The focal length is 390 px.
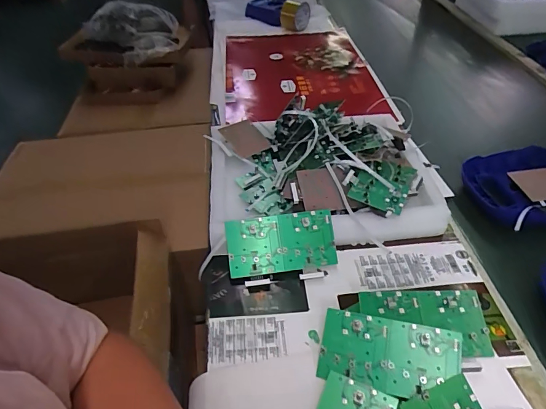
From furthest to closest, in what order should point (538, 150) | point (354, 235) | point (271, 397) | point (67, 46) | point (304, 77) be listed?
point (67, 46), point (304, 77), point (538, 150), point (354, 235), point (271, 397)

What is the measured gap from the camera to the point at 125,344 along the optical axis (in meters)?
0.394

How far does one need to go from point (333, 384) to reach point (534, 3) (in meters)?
1.108

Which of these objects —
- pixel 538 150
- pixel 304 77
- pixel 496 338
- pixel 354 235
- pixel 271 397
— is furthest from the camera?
pixel 304 77

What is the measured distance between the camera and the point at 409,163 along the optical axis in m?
0.661

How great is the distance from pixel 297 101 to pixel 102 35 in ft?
2.999

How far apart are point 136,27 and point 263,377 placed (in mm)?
1196

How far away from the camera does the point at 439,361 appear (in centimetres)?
42.4

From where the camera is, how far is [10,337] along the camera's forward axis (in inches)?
10.77

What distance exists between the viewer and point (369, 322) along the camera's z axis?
0.457m

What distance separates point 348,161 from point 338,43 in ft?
2.115

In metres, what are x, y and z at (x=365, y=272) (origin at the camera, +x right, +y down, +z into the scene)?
(0.130, 0.096, 0.550)

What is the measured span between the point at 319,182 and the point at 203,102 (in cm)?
70.7

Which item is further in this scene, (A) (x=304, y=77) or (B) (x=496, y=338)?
(A) (x=304, y=77)

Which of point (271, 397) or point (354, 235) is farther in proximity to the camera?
point (354, 235)

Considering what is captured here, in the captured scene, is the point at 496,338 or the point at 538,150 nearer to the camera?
the point at 496,338

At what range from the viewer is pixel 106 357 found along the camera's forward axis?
374 millimetres

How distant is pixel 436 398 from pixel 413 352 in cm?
4.9

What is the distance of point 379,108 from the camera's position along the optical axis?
2.452 feet

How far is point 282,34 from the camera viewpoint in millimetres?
1256

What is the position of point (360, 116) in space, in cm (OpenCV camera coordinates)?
(16.9, -17.1, 75.7)

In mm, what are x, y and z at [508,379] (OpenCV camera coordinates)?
(263, 195, 435)

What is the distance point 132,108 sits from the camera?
1261 millimetres
